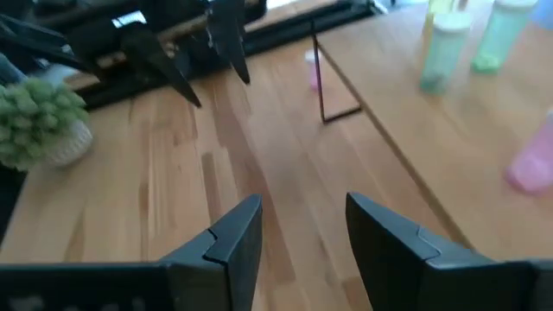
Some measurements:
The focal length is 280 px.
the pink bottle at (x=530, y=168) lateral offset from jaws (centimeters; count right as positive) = 16
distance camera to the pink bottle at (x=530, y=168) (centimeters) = 19
